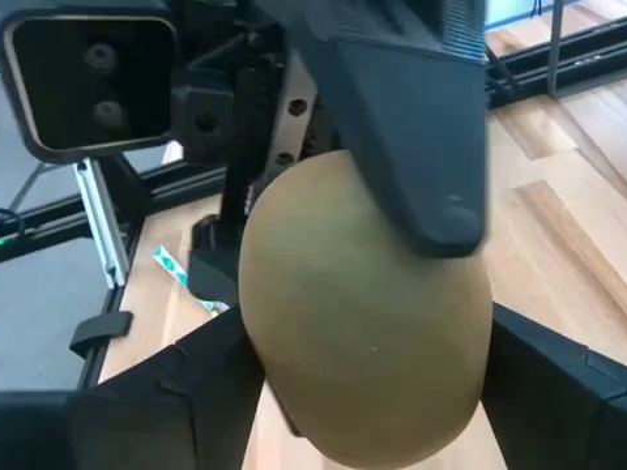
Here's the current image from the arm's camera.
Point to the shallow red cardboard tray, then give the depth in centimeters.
There isn't a shallow red cardboard tray in this view.
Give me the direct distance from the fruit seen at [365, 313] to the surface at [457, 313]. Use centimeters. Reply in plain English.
The fruit seen at [365, 313] and the surface at [457, 313] are 1.5 centimeters apart.
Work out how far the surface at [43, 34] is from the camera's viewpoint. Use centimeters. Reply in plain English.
The z-distance from the camera to the surface at [43, 34] is 10.6 centimeters.
